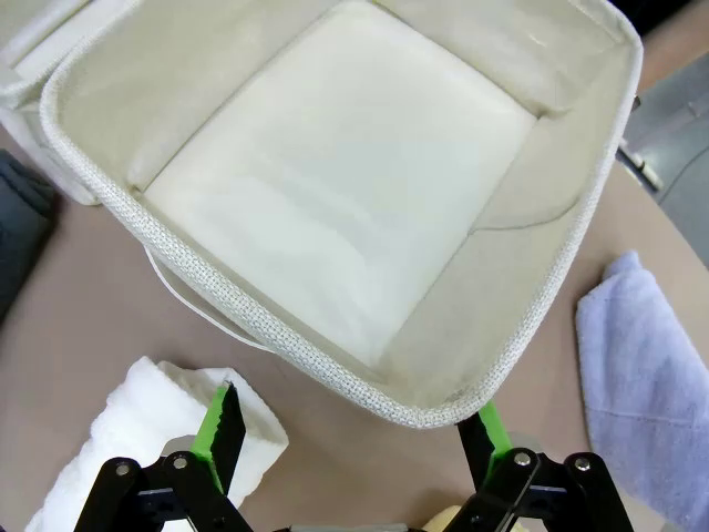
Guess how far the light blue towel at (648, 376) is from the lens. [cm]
It's 21.7 centimetres away.
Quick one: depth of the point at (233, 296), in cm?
Close to 12.5 centimetres.
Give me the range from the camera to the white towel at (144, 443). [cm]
Roughly 16.1 centimetres.
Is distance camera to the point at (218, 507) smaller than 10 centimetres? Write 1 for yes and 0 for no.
1
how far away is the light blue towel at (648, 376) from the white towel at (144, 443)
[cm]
Close to 30.6 centimetres.
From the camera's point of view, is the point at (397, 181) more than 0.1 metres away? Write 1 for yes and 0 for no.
1
